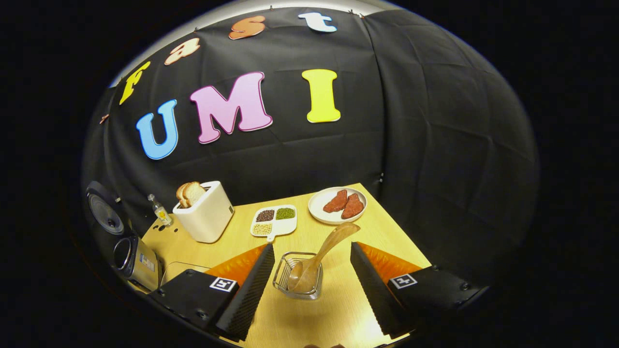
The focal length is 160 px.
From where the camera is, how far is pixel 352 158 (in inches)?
30.97

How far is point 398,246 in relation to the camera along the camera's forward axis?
1.061 feet

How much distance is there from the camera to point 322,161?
0.75 m

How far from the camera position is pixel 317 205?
555 mm

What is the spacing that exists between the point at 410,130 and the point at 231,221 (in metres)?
0.94

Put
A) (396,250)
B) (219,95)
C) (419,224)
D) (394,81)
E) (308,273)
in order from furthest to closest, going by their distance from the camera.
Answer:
1. (419,224)
2. (394,81)
3. (219,95)
4. (396,250)
5. (308,273)

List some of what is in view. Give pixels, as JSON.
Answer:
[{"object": "chopstick holder", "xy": [300, 280]}]

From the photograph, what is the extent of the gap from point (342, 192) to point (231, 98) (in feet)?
2.12

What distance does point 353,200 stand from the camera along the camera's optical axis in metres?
0.52

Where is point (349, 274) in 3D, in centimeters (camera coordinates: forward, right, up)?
(28.3, 9.0, -25.0)

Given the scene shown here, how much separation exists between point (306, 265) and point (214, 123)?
67.7 cm

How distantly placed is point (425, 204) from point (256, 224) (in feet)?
2.64

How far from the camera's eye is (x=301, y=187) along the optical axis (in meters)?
0.77

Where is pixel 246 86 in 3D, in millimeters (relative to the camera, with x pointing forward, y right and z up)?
(519, -271, 446)

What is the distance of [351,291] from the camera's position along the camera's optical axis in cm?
23.5

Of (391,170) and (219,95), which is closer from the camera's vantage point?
(219,95)

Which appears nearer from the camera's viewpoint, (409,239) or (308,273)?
(308,273)

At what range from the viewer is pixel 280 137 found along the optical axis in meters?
0.65
